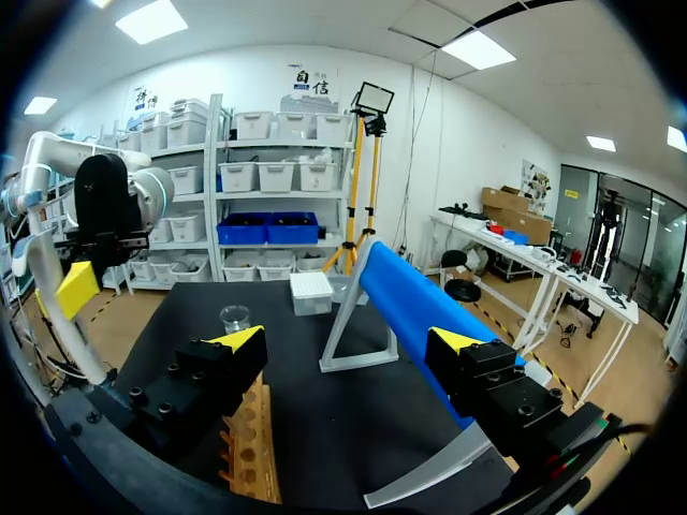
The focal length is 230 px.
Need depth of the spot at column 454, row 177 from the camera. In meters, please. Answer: 2.672
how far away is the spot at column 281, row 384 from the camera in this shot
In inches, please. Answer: 14.0
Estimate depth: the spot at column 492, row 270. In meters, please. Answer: 2.884
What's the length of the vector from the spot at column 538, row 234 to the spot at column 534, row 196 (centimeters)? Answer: 151.8
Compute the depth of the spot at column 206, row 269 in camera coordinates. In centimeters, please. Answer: 177.8
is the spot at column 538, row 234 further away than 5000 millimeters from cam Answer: no
